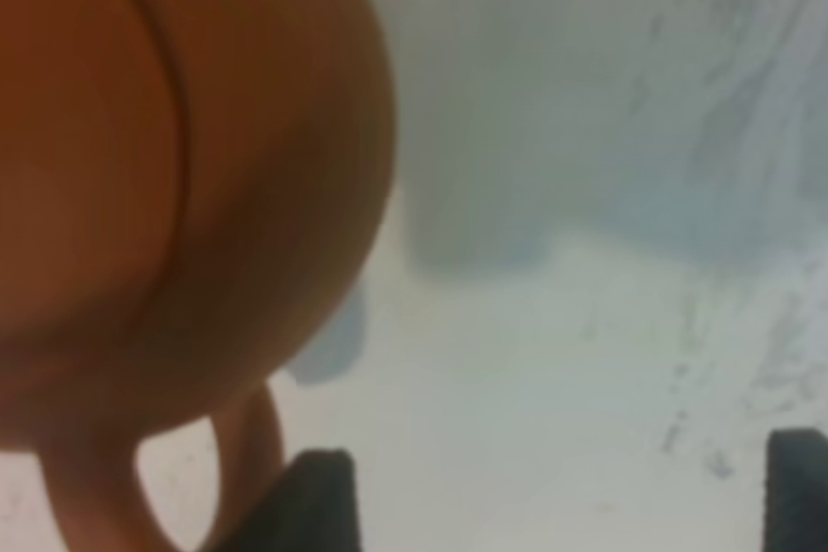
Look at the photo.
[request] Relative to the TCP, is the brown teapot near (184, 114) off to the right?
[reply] no
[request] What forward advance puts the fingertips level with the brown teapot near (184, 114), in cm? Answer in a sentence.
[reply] The approach-axis offset between the TCP and the brown teapot near (184, 114) is 0.9 cm.
